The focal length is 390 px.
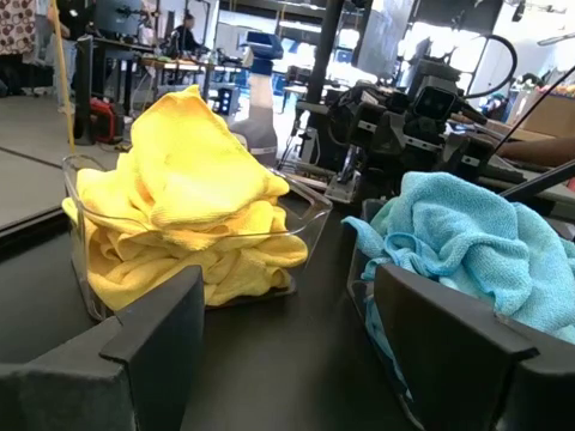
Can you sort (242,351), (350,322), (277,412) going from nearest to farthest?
1. (277,412)
2. (242,351)
3. (350,322)

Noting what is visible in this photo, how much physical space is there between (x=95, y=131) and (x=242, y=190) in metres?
4.064

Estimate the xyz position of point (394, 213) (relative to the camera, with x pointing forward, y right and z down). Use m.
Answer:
(0.363, 0.096, -0.002)

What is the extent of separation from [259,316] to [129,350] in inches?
13.19

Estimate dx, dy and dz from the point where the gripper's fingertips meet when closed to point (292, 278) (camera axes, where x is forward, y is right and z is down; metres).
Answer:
(0.350, 0.005, 0.054)

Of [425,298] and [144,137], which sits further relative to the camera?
[144,137]

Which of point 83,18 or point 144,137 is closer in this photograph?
point 144,137

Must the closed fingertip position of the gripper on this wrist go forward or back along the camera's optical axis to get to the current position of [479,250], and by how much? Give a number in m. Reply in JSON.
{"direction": "forward", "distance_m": 0.185}

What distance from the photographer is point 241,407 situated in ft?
0.882

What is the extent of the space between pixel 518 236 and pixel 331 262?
0.244m

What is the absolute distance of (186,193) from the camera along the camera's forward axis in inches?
11.72

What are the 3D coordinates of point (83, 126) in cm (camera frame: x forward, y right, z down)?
(374.0, -206.2, -90.2)

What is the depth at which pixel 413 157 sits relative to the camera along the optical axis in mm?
575

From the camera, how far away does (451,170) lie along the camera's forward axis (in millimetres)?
540

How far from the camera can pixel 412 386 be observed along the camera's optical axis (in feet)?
0.289

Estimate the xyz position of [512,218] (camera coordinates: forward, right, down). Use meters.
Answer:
(0.320, 0.176, 0.002)

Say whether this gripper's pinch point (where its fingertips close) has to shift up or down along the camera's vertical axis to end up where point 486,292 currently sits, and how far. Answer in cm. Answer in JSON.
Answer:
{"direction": "down", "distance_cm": 3.3}

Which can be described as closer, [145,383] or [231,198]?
[145,383]

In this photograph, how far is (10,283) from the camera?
33.3 cm

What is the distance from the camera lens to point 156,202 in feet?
0.952

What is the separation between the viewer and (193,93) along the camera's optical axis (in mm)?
328

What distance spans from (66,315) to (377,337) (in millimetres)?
277

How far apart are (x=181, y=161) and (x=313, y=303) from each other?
8.38 inches

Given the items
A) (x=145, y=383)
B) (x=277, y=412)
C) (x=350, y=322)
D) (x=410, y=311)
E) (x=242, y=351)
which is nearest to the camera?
(x=145, y=383)

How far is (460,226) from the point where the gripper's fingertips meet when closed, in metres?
0.239

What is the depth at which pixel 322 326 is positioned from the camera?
39.4cm

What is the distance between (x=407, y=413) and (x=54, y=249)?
38.1 cm
